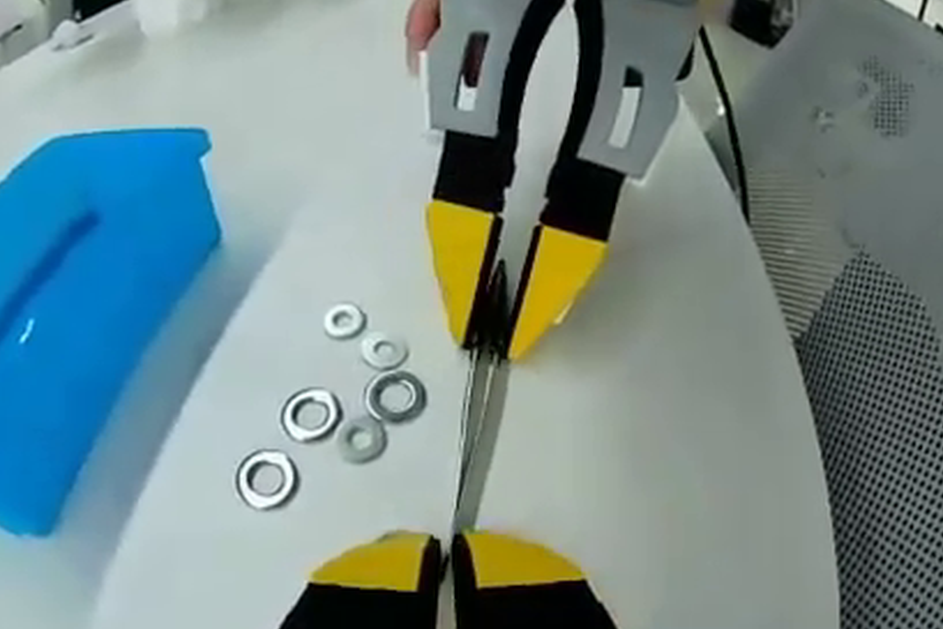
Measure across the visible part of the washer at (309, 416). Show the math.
Real size ≈ 1.9 cm
Edges: (289, 437), (332, 394)
Apparent size = √((332 − 289)² + (437 − 394)²) = 61 px
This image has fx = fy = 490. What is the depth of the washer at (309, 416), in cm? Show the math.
Depth = focal length × real size / apparent size = 490 × 1.9 / 61 = 15.3 cm
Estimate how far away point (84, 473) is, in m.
0.13
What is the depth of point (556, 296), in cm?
14.5
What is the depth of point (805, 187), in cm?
22.5
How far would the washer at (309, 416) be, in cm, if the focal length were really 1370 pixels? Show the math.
Depth = focal length × real size / apparent size = 1370 × 1.9 / 61 = 42.7 cm
